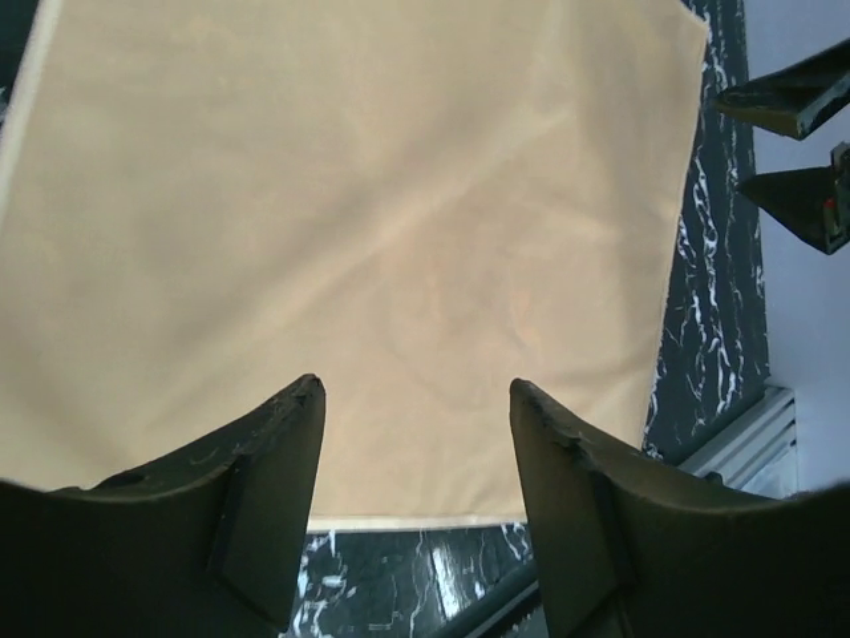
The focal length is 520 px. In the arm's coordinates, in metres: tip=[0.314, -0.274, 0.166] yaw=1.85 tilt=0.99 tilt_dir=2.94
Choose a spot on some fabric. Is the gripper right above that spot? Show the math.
Fabric: at (412, 202)
Spot straight below the gripper: (255, 351)
Offset right in the picture ≈ 0.096 m
Offset up in the picture ≈ 0.090 m
Picture right, in the arm's axes = (cos(yaw), sin(yaw)) = (cos(1.85), sin(1.85)) = (-0.276, 0.961)
Picture up, in the arm's axes = (-sin(yaw), cos(yaw)) = (-0.961, -0.276)
Move = offset right × picture right + offset up × picture up = 0.096 × (-0.276, 0.961) + 0.090 × (-0.961, -0.276) = (-0.113, 0.067) m
Target = tip + move = (0.314, -0.274) + (-0.113, 0.067) = (0.201, -0.207) m
Length of the move = √((-0.113)² + 0.067²) = 0.131 m
Lined up (within 0.02 m)? 0.131 ≥ 0.02, so no
